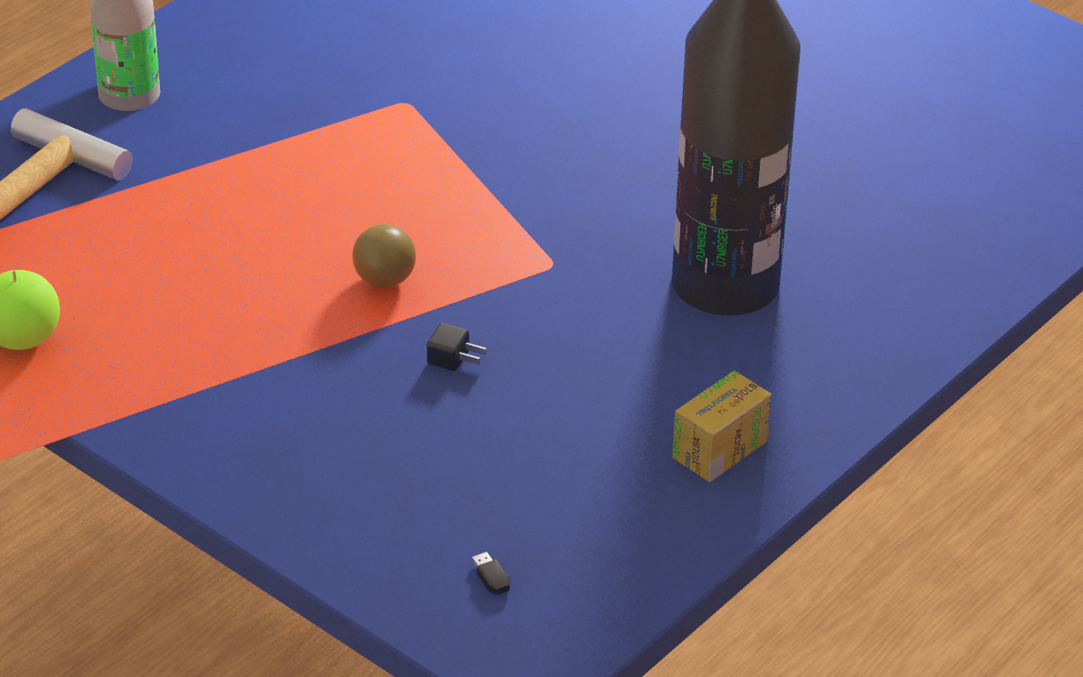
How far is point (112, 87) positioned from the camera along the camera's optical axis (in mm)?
2585

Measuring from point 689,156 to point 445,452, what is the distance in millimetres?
299

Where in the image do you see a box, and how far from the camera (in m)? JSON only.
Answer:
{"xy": [722, 426], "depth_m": 2.225}

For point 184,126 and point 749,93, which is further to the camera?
point 184,126

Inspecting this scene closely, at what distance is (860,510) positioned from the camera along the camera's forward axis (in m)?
3.605

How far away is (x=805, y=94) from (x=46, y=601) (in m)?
1.270

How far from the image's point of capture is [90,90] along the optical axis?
2620 mm

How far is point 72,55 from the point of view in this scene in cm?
430.3

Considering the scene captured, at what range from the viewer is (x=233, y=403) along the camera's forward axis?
2.309 meters

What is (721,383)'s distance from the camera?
7.418 feet

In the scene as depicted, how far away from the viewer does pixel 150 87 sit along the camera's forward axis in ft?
8.511

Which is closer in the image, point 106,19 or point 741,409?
point 741,409

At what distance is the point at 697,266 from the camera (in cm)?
237.8

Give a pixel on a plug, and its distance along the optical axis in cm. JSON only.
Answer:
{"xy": [451, 347], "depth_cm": 232.9}

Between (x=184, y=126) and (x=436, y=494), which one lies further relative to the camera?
(x=184, y=126)

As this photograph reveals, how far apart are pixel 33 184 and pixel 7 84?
1.804 m

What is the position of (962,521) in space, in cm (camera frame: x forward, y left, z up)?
(359.4, -50.5, -22.0)

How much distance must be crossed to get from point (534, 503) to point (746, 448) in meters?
0.169

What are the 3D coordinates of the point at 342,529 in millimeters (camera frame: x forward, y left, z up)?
(2205, 147, -141)
